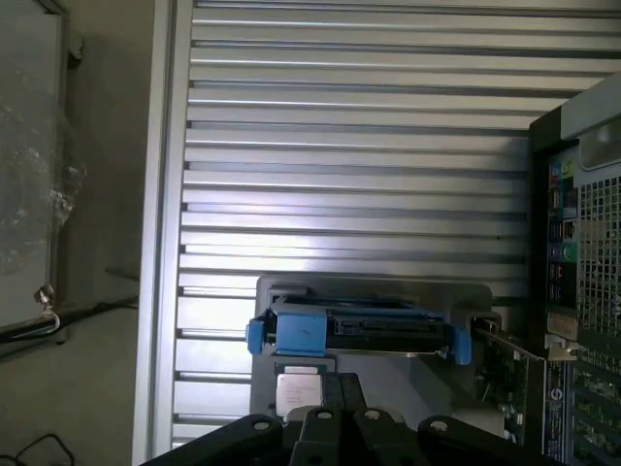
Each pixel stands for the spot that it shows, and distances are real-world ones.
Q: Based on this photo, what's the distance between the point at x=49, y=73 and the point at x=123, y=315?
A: 0.771 meters
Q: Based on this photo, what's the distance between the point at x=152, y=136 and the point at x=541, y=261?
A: 0.379 meters
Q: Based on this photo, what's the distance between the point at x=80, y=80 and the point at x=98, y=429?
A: 1.132 meters
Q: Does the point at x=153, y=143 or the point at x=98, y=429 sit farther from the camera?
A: The point at x=98, y=429
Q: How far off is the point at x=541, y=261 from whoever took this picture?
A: 0.336 meters
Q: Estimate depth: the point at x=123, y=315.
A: 1.211 meters
